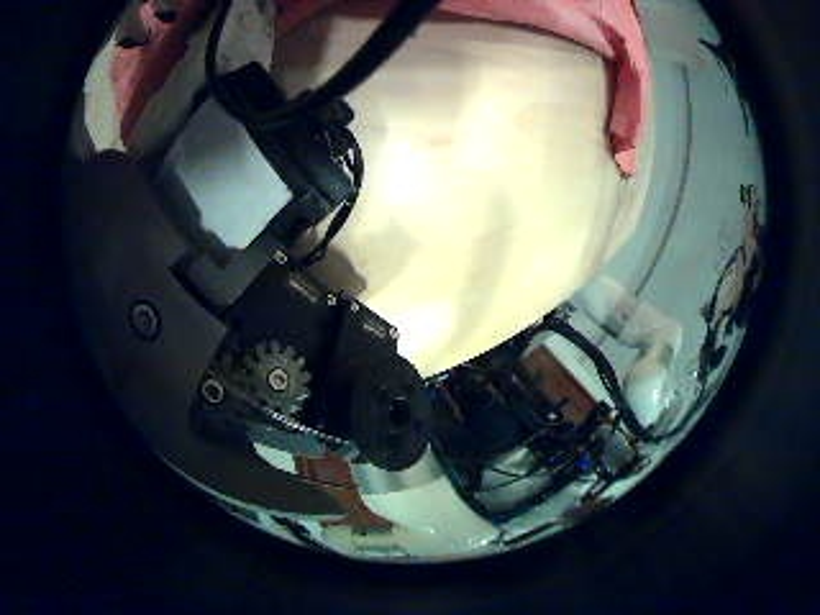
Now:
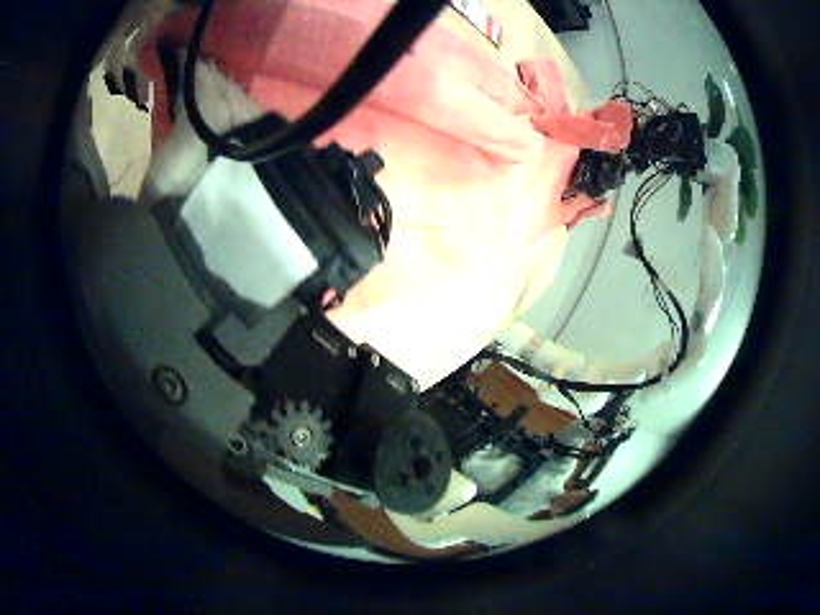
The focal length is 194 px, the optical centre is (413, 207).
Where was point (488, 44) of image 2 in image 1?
out of view
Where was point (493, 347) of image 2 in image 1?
[563, 313]
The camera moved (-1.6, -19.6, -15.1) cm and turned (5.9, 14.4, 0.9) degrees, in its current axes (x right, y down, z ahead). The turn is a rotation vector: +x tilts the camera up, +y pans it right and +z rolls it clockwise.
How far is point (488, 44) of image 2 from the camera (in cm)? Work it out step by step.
In image 1: out of view, so can't triangulate
Estimated depth ≈ 16.4 cm
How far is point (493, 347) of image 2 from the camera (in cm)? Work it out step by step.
In image 1: (563, 313)
Lens distortion: too large to triangulate
Estimated depth ≈ 54.0 cm
